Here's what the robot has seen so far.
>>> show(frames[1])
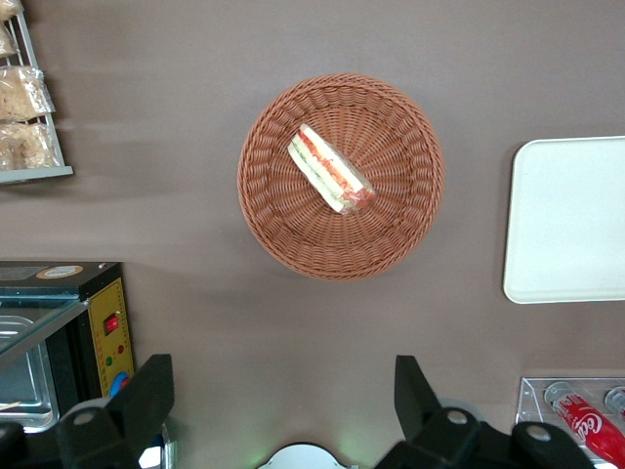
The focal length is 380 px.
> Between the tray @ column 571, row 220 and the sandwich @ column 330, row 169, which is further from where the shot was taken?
tray
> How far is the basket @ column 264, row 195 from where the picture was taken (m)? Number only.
0.581
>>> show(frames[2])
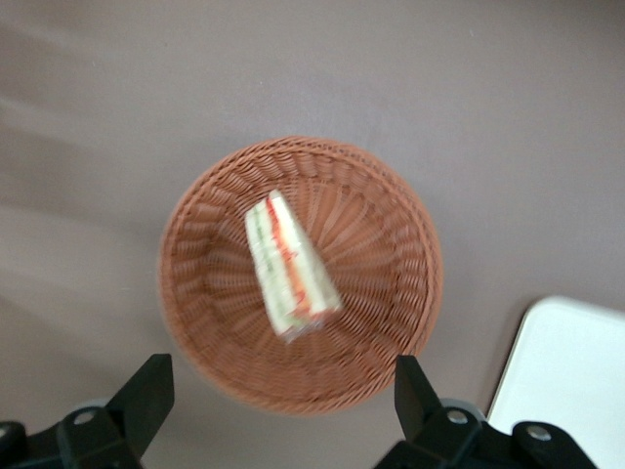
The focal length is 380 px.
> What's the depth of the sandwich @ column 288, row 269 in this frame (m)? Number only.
0.340
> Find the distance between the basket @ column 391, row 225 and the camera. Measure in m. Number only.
0.415
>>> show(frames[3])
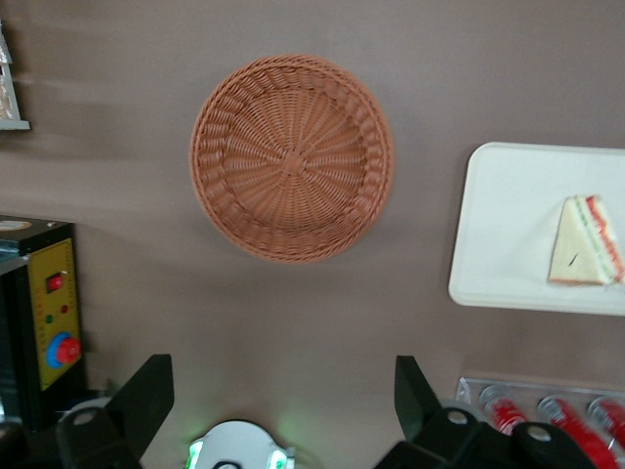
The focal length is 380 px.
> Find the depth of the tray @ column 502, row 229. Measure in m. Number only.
0.609
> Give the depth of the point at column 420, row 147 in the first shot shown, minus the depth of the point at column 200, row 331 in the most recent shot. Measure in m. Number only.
-0.146
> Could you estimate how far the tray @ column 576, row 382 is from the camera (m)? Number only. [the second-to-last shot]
0.460
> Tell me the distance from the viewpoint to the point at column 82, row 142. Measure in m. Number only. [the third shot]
0.601
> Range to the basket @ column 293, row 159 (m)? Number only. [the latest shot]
0.579
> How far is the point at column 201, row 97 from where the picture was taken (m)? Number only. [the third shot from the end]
0.569
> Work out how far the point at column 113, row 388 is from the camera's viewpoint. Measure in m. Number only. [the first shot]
0.600
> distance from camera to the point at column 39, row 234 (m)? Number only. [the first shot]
0.628
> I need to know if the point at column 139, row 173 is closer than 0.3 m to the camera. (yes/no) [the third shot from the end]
No.
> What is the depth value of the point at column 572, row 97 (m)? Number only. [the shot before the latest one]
0.417
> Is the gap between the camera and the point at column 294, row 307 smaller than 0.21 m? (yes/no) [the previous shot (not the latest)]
No.
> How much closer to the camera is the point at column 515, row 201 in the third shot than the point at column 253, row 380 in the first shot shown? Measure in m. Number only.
0.094
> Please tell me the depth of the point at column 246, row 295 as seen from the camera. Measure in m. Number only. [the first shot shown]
0.649
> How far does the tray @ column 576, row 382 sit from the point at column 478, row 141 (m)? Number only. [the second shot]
0.318
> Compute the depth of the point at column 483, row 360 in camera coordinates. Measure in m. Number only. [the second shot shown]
0.459
